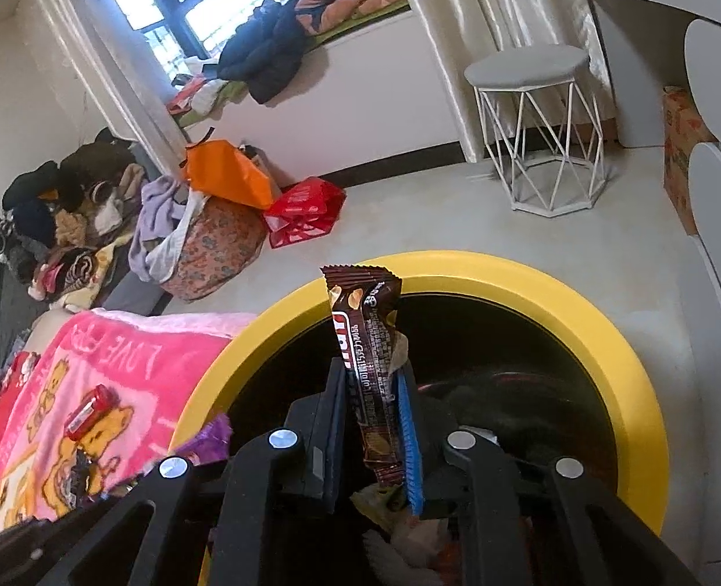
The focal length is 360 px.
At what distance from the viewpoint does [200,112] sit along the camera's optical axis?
145.2 centimetres

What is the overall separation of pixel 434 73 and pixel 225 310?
1204mm

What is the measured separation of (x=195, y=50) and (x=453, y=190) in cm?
209.5

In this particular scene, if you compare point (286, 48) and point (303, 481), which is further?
point (286, 48)

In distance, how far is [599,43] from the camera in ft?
2.252

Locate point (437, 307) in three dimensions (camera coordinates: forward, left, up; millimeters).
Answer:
(228, -50, -9)

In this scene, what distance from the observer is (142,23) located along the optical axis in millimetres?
1535

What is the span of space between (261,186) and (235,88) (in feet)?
1.594

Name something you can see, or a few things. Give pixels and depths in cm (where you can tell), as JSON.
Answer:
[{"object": "cardboard box", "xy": [683, 157]}, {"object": "brown snack wrapper", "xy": [365, 320], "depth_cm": 11.5}]

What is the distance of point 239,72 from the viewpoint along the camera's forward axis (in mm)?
1255

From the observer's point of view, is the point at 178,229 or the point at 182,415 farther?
the point at 178,229

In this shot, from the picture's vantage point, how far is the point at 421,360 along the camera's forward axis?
0.848 feet

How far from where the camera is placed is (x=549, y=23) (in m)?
0.713

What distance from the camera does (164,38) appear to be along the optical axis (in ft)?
5.698

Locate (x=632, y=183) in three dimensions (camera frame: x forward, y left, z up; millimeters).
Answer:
(832, -844, 333)

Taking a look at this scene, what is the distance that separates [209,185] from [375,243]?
750 millimetres

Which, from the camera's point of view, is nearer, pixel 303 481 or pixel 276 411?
pixel 303 481

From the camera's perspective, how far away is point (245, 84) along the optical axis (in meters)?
1.322
